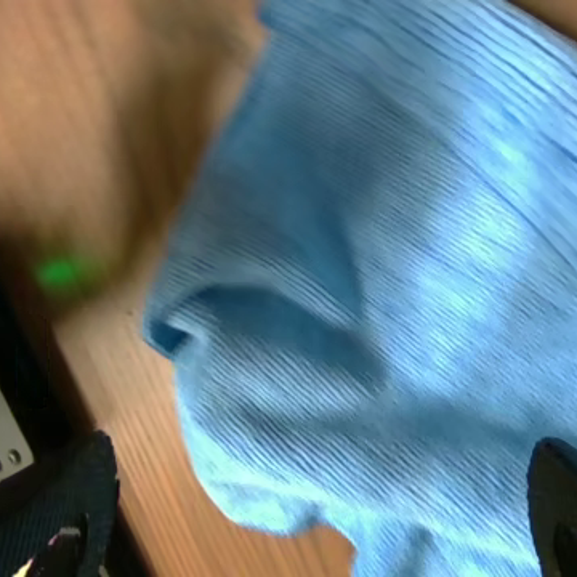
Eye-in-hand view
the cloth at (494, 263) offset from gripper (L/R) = right: 6.1 centimetres
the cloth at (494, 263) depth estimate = 18.1 centimetres
